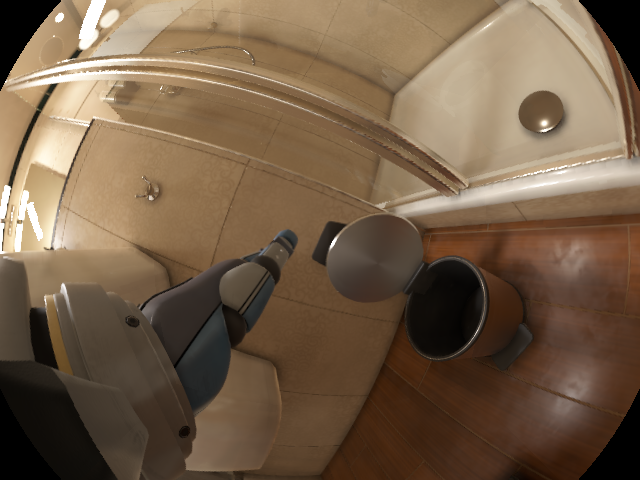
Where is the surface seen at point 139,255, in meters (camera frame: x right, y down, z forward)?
(-0.452, 0.039, 0.396)

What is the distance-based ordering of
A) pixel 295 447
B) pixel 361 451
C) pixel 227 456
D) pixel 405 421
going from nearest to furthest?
1. pixel 227 456
2. pixel 405 421
3. pixel 361 451
4. pixel 295 447

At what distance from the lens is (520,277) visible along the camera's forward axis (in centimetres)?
30.5

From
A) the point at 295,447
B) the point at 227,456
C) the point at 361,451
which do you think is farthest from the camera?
the point at 295,447

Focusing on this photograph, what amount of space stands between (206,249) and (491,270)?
0.703 metres

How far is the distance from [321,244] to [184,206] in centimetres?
39.2

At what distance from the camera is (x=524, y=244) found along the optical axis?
313mm

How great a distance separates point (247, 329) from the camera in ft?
0.259

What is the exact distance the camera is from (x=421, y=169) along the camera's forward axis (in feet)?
1.199

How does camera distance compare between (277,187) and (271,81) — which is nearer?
(271,81)

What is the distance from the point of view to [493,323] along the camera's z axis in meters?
0.212

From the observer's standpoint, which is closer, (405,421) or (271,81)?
(271,81)

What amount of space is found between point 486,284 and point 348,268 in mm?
216

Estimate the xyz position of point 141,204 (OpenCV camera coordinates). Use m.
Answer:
(-0.486, -0.097, 0.430)

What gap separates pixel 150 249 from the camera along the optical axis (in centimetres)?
43.9

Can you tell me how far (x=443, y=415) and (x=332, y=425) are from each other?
438 millimetres

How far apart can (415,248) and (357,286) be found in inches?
4.68

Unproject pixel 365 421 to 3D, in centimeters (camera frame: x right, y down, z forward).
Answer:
(16.2, 64.7, 55.1)

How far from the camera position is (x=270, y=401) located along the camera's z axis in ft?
1.136

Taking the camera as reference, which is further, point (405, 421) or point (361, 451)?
point (361, 451)

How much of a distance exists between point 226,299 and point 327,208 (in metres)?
0.515

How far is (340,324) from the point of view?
1.909ft

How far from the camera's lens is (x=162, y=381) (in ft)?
0.101
